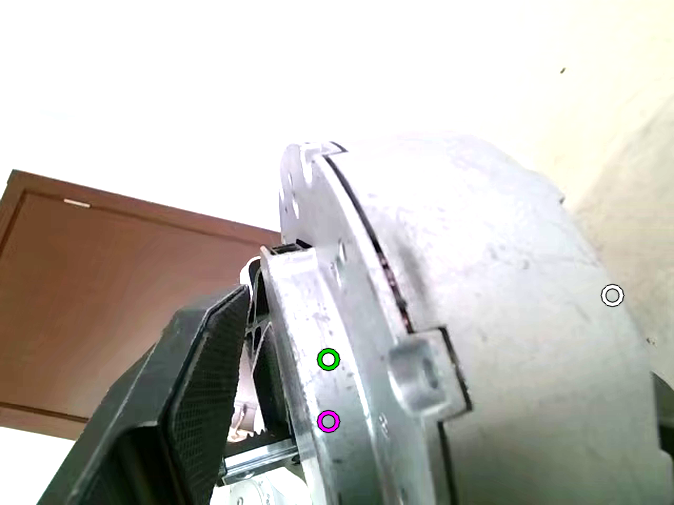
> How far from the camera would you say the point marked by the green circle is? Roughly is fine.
7 cm.
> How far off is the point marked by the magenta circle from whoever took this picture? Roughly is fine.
7 cm.
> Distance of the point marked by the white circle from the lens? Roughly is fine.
6 cm.
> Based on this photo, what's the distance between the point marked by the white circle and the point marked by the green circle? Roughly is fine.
4 cm.
